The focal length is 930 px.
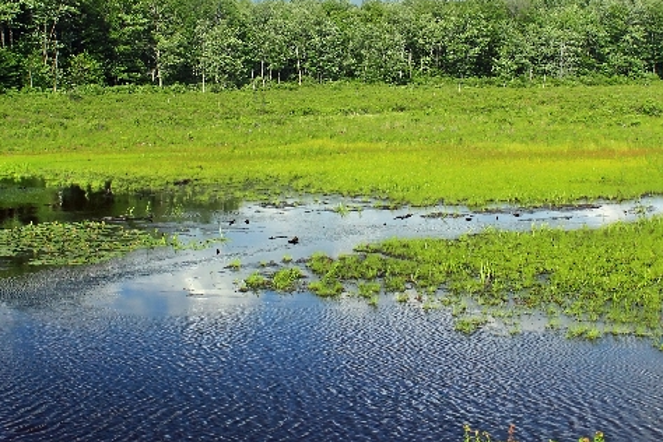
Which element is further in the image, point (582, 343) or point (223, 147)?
point (223, 147)

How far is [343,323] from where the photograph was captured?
22.8 meters

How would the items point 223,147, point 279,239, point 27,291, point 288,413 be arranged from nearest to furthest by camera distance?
point 288,413 < point 27,291 < point 279,239 < point 223,147

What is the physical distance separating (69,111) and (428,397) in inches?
2349

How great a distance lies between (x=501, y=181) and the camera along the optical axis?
44.7 m

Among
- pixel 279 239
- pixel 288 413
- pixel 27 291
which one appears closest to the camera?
pixel 288 413

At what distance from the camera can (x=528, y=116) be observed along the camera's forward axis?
74.2m

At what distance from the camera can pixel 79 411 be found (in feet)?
57.3

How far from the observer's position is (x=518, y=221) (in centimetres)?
3544

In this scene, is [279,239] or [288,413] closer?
[288,413]

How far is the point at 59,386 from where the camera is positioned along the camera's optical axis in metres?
18.7

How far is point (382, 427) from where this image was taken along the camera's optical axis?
55.1 ft

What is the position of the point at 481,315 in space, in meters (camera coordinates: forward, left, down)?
(23.25, -3.70, 2.30)

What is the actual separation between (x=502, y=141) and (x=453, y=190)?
18.2m

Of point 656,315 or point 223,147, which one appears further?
point 223,147

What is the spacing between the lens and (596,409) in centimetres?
1738

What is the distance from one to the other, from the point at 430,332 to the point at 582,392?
462 centimetres

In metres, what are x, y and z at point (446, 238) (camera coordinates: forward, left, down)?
(32.13, -3.96, 0.57)

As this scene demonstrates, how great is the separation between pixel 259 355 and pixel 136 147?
136 feet

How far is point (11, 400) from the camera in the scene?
1799 centimetres

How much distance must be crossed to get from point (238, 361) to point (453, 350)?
4.70m

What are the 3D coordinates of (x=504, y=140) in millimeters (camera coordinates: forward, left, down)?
(59769, -11138, -5210)

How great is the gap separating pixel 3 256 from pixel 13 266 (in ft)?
4.88
